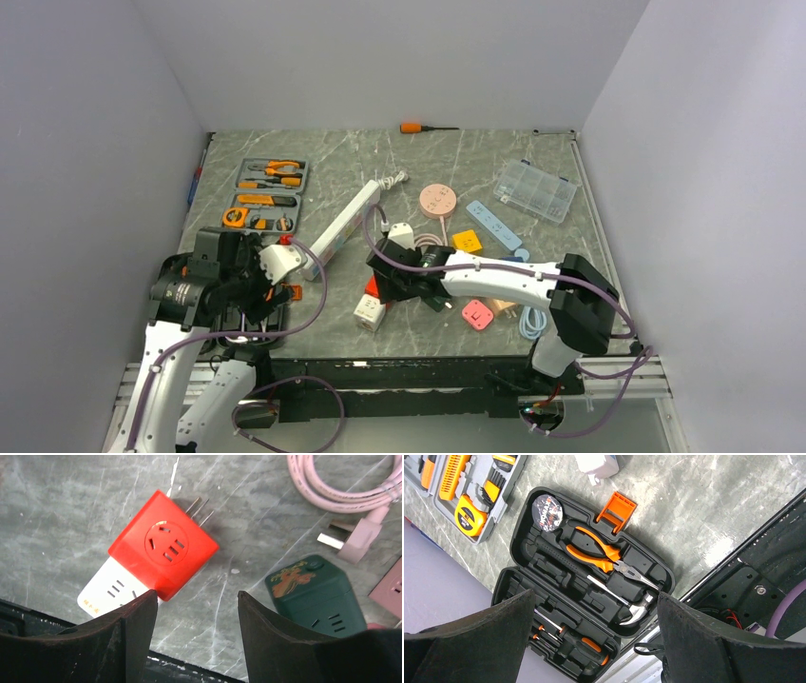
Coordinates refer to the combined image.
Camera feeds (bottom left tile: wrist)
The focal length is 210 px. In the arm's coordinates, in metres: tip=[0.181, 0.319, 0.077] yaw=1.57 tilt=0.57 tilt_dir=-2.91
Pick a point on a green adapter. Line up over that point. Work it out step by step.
Green adapter: at (313, 588)
Where the gripper would land: (209, 566)
Error right in the image ≈ 0.085 m
Error up in the image ≈ 0.003 m
Image right, in the arm's axes = (cos(yaw), sin(yaw)) = (cos(1.57), sin(1.57)) = (0.001, 1.000)
Image up, in the arm's axes = (-sin(yaw), cos(yaw)) = (-1.000, 0.001)
Move = error right · image right + error up · image up = 0.085 · (0.001, 1.000) + 0.003 · (-1.000, 0.001) = (-0.003, 0.085) m
New position = tip + move = (0.181, 0.319) + (-0.003, 0.085) = (0.178, 0.404) m
Length of the move = √((-0.003)² + 0.085²) = 0.085 m
Lined up before the move (within 0.02 m)? 0.085 ≥ 0.02, so no
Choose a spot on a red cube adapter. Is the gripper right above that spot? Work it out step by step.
Red cube adapter: at (163, 546)
Where the gripper would land: (209, 566)
Error right in the image ≈ -0.023 m
Error up in the image ≈ 0.034 m
Image right, in the arm's axes = (cos(yaw), sin(yaw)) = (cos(1.57), sin(1.57)) = (0.001, 1.000)
Image up, in the arm's axes = (-sin(yaw), cos(yaw)) = (-1.000, 0.001)
Move = error right · image right + error up · image up = -0.023 · (0.001, 1.000) + 0.034 · (-1.000, 0.001) = (-0.034, -0.023) m
New position = tip + move = (0.181, 0.319) + (-0.034, -0.023) = (0.147, 0.296) m
Length of the move = √((-0.034)² + (-0.023)²) = 0.041 m
Lined up (within 0.02 m)? 0.041 ≥ 0.02, so no
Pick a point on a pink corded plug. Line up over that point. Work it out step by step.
Pink corded plug: at (353, 542)
Where the gripper would land: (209, 566)
Error right in the image ≈ 0.117 m
Error up in the image ≈ 0.033 m
Image right, in the arm's axes = (cos(yaw), sin(yaw)) = (cos(1.57), sin(1.57)) = (0.001, 1.000)
Image up, in the arm's axes = (-sin(yaw), cos(yaw)) = (-1.000, 0.001)
Move = error right · image right + error up · image up = 0.117 · (0.001, 1.000) + 0.033 · (-1.000, 0.001) = (-0.033, 0.117) m
New position = tip + move = (0.181, 0.319) + (-0.033, 0.117) = (0.148, 0.436) m
Length of the move = √((-0.033)² + 0.117²) = 0.122 m
Lined up before the move (within 0.02 m)? 0.122 ≥ 0.02, so no
